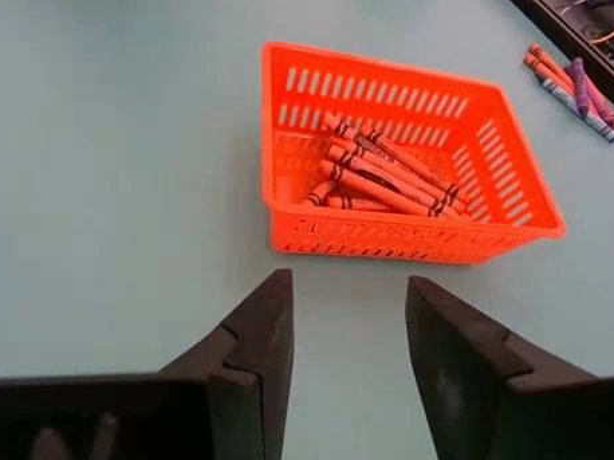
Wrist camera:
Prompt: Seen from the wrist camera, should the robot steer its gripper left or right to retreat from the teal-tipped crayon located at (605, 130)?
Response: left

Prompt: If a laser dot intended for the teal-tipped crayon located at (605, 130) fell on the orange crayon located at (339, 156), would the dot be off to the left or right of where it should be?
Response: left

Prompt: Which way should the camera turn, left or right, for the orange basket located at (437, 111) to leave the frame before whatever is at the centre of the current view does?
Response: left

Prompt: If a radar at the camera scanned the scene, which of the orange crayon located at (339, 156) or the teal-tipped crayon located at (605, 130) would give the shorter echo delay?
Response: the orange crayon

